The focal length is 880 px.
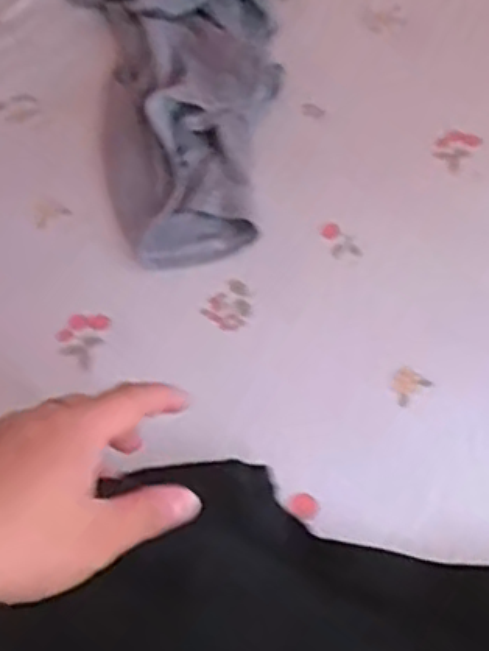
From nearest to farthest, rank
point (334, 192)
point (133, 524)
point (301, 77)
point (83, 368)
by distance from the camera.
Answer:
point (133, 524)
point (83, 368)
point (334, 192)
point (301, 77)

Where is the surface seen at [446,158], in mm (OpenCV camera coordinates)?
(135, -112, 596)

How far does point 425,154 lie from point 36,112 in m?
0.271

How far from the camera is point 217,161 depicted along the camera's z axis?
588 millimetres

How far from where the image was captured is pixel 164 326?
1.731 ft

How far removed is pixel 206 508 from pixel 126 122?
30.4 cm

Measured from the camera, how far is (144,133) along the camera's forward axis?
59.5 centimetres

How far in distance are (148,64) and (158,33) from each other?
27 millimetres

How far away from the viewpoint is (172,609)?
15.72 inches

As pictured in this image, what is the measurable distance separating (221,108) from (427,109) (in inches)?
5.68

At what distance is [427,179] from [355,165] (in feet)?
0.157

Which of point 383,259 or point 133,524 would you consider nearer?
point 133,524

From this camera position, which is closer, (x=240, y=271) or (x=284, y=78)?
(x=240, y=271)

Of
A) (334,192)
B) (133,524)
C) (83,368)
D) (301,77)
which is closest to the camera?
(133,524)

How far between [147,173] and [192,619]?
0.294 metres

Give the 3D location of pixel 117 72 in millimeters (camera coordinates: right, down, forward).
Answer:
(-88, -177, 648)

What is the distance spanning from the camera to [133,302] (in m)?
0.537

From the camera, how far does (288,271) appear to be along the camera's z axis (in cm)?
54.2

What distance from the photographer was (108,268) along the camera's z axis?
1.818 ft

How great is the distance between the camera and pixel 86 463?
37.4 cm

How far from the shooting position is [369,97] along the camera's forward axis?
63.4 cm

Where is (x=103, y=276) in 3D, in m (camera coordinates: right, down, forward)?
(-0.086, -0.029, 0.552)

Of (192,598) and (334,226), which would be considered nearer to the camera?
(192,598)
